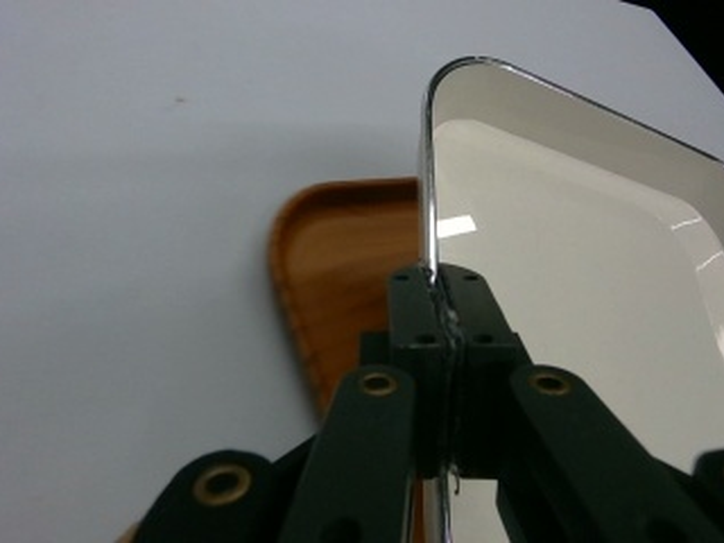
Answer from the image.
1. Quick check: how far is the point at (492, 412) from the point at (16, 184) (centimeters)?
15.9 cm
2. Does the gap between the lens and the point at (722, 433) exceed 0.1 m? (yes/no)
yes
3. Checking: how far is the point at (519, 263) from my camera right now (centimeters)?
14.1 cm
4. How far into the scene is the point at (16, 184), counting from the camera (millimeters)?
157 mm
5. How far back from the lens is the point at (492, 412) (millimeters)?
75 mm
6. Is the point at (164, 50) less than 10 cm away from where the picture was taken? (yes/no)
no
